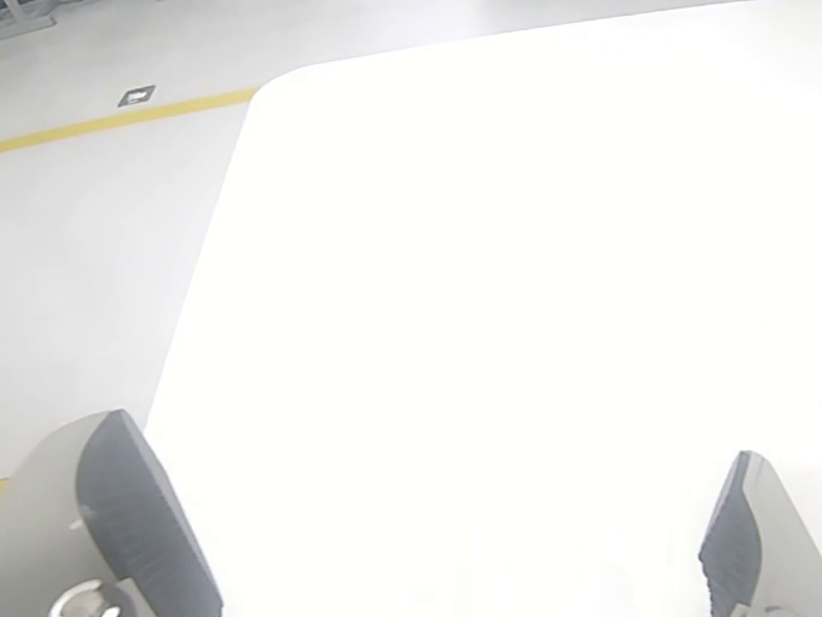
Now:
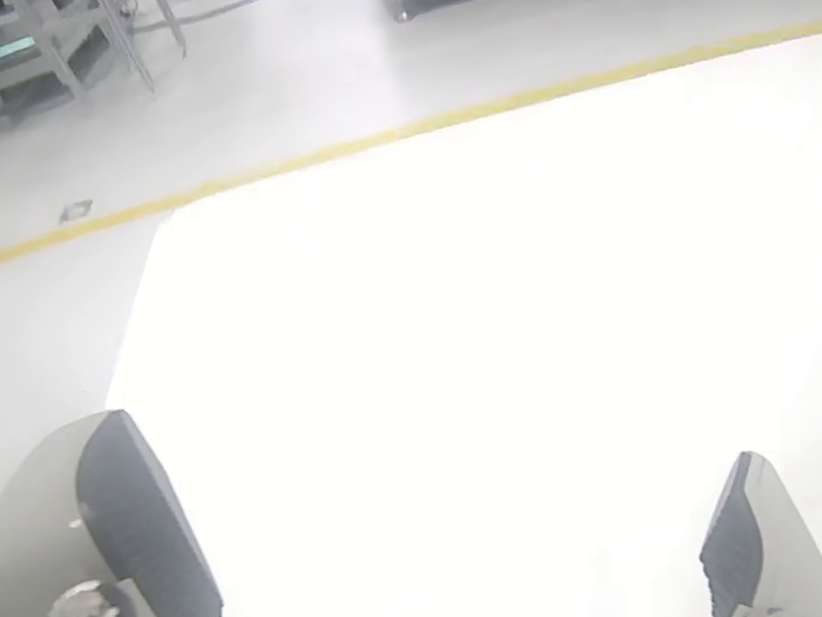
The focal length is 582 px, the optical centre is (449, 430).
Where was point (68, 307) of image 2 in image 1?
[122, 194]
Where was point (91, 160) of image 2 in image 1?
[157, 44]
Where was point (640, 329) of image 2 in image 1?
[812, 253]
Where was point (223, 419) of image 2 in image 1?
[328, 292]
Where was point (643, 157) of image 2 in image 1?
[814, 74]
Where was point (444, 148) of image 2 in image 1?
[582, 38]
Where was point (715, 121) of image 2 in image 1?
out of view
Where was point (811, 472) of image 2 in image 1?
out of view
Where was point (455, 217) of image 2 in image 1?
[595, 111]
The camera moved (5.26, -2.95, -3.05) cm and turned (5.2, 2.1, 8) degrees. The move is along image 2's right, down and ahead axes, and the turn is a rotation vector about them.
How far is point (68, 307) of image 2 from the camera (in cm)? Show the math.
Match in image 1: (122, 194)
Lens distortion: too large to triangulate
Depth ~ 177.1 cm
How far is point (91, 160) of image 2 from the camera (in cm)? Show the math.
Match in image 1: (157, 44)
Lens distortion: too large to triangulate
Depth ~ 242.2 cm
